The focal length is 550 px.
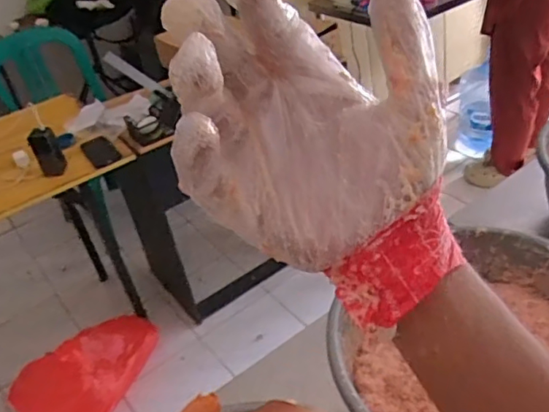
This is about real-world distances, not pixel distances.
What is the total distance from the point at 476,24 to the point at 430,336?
2177 millimetres

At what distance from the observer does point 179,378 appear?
177.9 centimetres

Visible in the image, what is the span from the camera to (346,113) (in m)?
0.259

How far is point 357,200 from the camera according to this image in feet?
0.810

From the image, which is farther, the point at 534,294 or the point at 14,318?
the point at 14,318

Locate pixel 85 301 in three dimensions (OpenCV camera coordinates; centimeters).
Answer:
(-74.7, 37.5, 225.8)

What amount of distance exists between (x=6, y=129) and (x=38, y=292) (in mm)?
981

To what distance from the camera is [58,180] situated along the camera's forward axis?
154.2 cm

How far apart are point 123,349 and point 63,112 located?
739 mm

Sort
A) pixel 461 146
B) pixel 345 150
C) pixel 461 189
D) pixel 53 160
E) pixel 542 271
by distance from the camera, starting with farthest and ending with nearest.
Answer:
pixel 461 146, pixel 461 189, pixel 53 160, pixel 542 271, pixel 345 150

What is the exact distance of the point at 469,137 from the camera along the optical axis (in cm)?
252.1

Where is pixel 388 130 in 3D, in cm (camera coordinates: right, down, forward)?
(5.2, -3.4, 24.6)

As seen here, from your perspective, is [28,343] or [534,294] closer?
[534,294]

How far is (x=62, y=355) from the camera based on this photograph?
1.568 meters

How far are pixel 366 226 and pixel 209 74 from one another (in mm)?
97

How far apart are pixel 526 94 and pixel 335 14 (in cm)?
88.4

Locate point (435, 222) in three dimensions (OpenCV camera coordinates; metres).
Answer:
(0.078, 0.008, 0.263)

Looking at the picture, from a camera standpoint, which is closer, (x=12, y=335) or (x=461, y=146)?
(x=12, y=335)

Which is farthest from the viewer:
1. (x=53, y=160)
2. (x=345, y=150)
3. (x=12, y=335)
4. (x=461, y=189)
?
(x=461, y=189)

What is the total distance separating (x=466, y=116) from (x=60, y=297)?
75.19 inches

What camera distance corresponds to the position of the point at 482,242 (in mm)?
784

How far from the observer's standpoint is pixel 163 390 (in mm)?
1760

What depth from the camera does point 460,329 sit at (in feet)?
0.883
